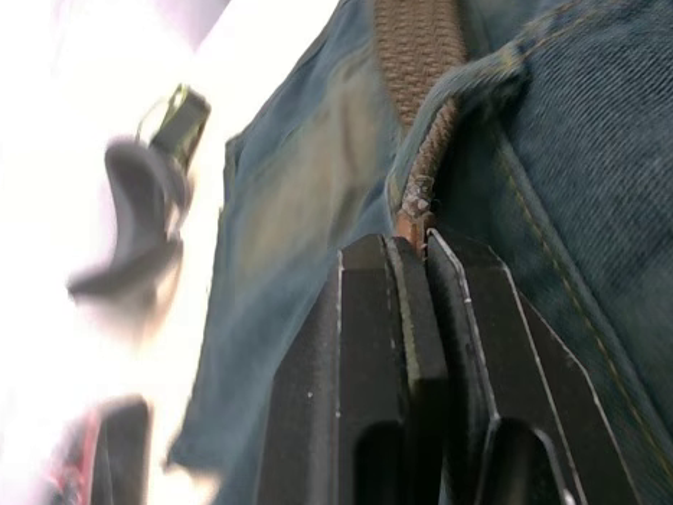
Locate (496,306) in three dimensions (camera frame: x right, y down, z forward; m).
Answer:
(0.019, 0.007, 0.068)

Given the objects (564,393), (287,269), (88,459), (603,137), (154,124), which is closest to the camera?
(564,393)

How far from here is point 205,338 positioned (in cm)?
33.1

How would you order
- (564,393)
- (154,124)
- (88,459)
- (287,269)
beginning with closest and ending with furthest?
(564,393)
(287,269)
(88,459)
(154,124)

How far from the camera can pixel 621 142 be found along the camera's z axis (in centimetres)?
9.0

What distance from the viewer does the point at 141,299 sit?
0.496 meters

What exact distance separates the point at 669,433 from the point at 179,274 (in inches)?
16.71

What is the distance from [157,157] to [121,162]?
0.030m

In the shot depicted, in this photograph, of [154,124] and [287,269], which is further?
[154,124]

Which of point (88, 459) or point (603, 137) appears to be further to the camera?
point (88, 459)

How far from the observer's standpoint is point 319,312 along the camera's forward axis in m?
0.070

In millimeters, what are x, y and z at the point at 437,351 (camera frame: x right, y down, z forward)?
(11, 11, 64)

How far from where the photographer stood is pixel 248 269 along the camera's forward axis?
0.985 ft

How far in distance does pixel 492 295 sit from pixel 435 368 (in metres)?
0.013

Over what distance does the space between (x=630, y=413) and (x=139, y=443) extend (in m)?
0.372

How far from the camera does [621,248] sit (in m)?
0.087

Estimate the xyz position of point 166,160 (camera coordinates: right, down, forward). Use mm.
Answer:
(-145, -78, 496)

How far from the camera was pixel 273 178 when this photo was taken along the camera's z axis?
32.2 centimetres

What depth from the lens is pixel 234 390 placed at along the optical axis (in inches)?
10.82

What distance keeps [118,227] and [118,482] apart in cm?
22.9

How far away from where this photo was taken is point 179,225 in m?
0.483

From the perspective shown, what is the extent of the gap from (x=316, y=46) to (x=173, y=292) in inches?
9.31
